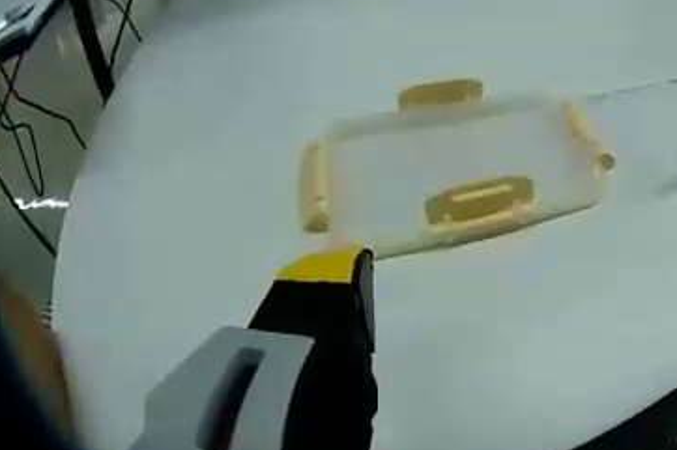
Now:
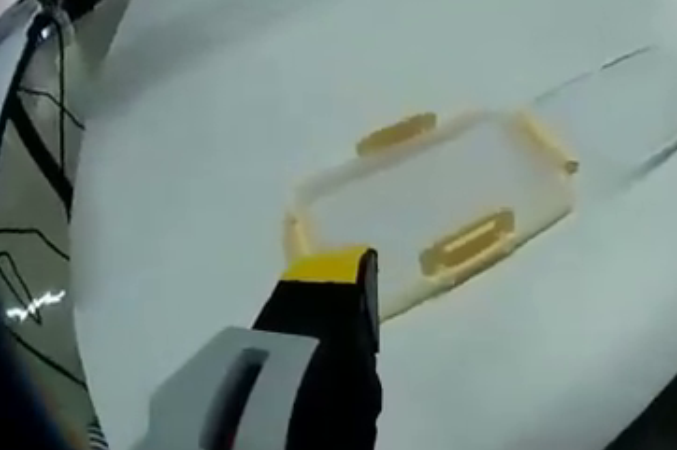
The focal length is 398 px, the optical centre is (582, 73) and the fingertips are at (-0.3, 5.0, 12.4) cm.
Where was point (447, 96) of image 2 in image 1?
[501, 77]
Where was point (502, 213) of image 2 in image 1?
[521, 179]
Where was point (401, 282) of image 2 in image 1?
[403, 226]
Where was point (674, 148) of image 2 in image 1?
out of view
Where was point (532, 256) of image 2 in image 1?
[550, 235]
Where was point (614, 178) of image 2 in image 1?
[650, 183]
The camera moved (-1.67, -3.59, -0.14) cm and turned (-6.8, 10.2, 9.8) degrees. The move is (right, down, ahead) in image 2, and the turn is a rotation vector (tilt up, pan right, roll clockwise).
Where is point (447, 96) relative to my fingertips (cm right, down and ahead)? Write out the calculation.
Match in image 1: (501, 77)
Lens distortion: small
Corrected for the turn = (501, 77) rotated by (6.8, -10.2, -9.8) degrees = (421, 50)
Shift in y = 50 − 96 = -46 px
Pixels from centre = 50 − 73 = -23 px
Depth = (focal length × move down − pixels from centre × move ahead) ÷ shift = (398 × (-3.59) − (-23) × (-0.14)) ÷ (-46) = (-1428.82 − 3.22) ÷ (-46) = -1432.04 ÷ (-46) = 31.1 cm
Right of the camera ≈ -11.0 cm
Down from the camera ≈ 1.9 cm
Offset = (right, down, depth) − fingertips = (-11.0, 1.9, 31.1) − (-0.3, 5.0, 12.4) = (-10.7, -3.1, 18.7) cm
Would the fingertips close on that exact spot? no
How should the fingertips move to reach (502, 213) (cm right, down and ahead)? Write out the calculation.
Match in image 1: (521, 179)
Lens distortion: too large to triangulate
Estimated depth ≈ 20.5 cm
Right of the camera ≈ -4.4 cm
Down from the camera ≈ 7.7 cm
Offset = (right, down, depth) − fingertips = (-4.4, 7.7, 20.5) − (-0.3, 5.0, 12.4) = (-4.1, 2.7, 8.1) cm
Would the fingertips close on that exact spot? no
